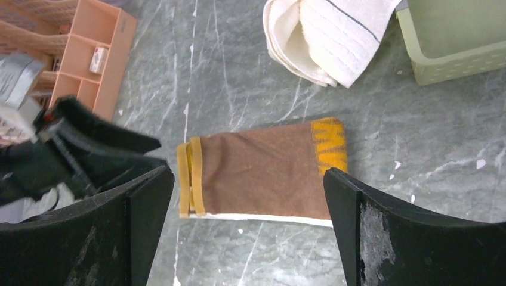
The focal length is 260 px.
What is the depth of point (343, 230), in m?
0.12
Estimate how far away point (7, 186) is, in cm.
24.9
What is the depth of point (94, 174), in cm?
27.1
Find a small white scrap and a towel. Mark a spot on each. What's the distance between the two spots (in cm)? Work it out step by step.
Small white scrap: pixel (480, 163), depth ≈ 27.2 cm
Towel: pixel (324, 33), depth ≈ 33.2 cm
Offset across the image ≈ 22.2 cm
Depth offset = 33.2 - 27.2 = 6.0 cm
Distance = √(offset across the image² + depth offset²) = √(22.2² + 6.0²) = 23.0 cm
